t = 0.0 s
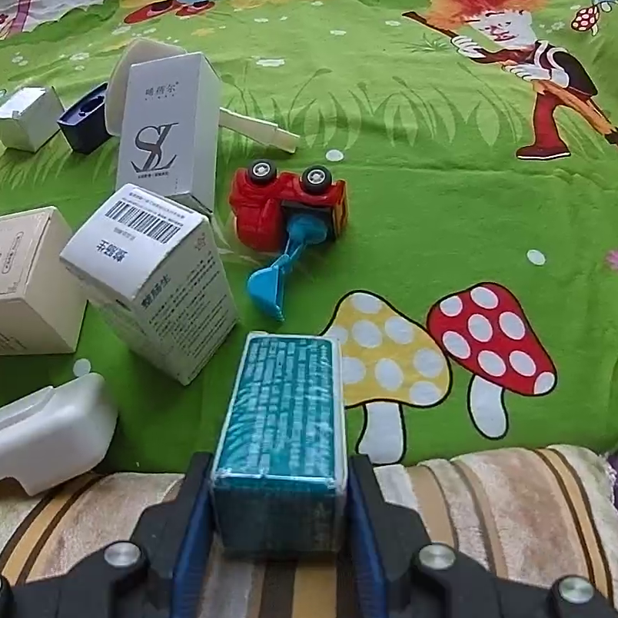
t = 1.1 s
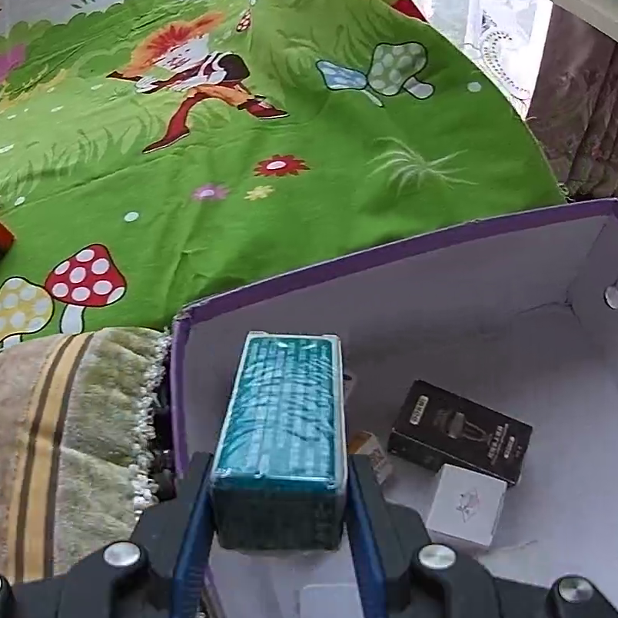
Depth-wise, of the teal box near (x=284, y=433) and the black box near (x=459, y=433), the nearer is the teal box.
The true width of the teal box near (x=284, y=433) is 3.0 cm.
